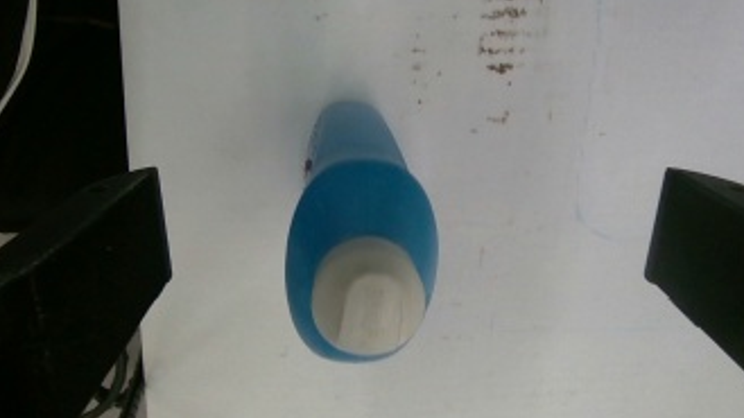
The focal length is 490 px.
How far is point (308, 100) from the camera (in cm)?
31.2
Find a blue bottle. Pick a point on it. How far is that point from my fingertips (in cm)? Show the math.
Where the fingertips would meet: at (399, 193), depth ≈ 11.2 cm
Blue bottle: at (362, 238), depth ≈ 14.6 cm
Ahead = object depth - fingertip depth = 14.6 - 11.2 = 3.4 cm
Right of the fingertips ≈ -0.8 cm
Down from the fingertips ≈ 1.6 cm
Straight-line distance = √(ahead² + right² + down²) = √(3.4² + (-0.8)² + 1.6²) = 3.8 cm
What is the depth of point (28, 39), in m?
0.352
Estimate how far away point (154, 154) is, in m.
0.313
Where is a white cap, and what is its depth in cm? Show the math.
Position in the image: (369, 290)
Opposite edges: (368, 238), (368, 353)
Span in pixels = 353 - 238 = 115 px
Actual span ≈ 3.2 cm
Distance from the camera = focal length × actual span / span in pixels = 490 × 3.2 / 115 = 13.6 cm
